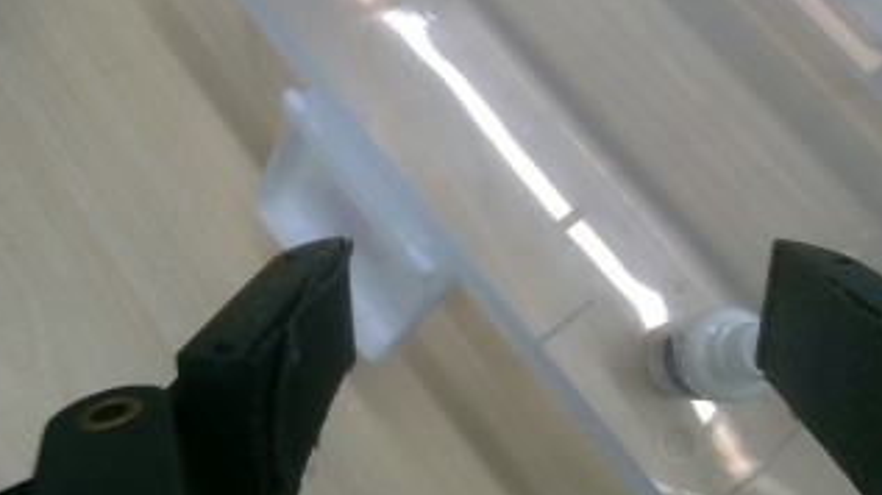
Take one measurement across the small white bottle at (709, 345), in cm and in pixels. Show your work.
Real size ≈ 2.8 cm
Edge pixels: (709, 312), (709, 399)
Apparent size = 399 - 312 = 87 px
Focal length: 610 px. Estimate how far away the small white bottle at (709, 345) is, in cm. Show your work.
Distance from the camera = focal length · real size / apparent size = 610 · 2.8 / 87 = 19.6 cm
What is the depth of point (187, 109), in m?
0.261
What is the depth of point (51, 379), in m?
0.233
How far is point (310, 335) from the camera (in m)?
0.081
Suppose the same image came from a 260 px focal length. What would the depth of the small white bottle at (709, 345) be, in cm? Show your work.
Distance from the camera = focal length · real size / apparent size = 260 · 2.8 / 87 = 8.4 cm
